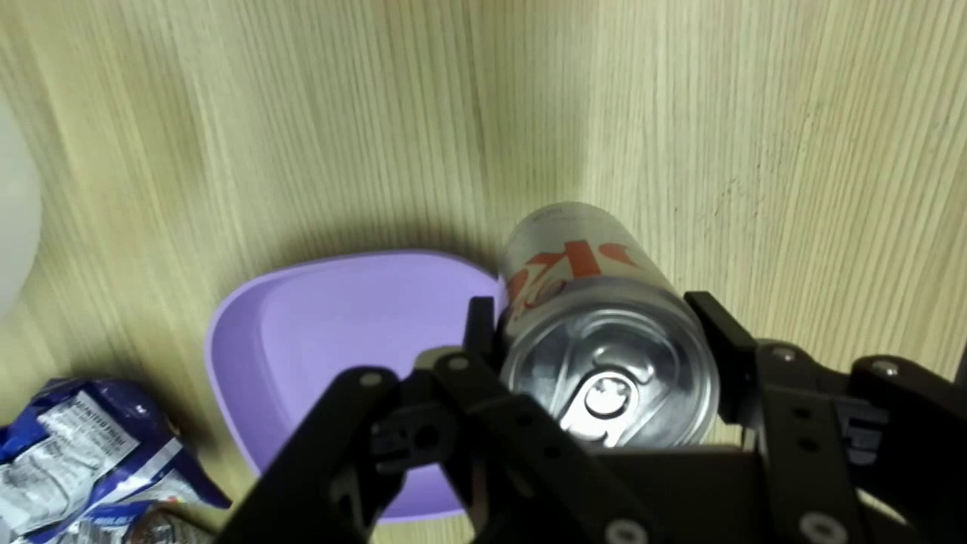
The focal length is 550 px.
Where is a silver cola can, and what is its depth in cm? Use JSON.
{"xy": [596, 301], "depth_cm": 13.4}
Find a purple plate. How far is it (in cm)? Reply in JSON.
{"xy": [362, 333], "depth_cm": 33.0}
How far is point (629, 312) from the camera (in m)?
0.13
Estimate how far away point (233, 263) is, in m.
0.31
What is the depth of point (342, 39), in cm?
26.3
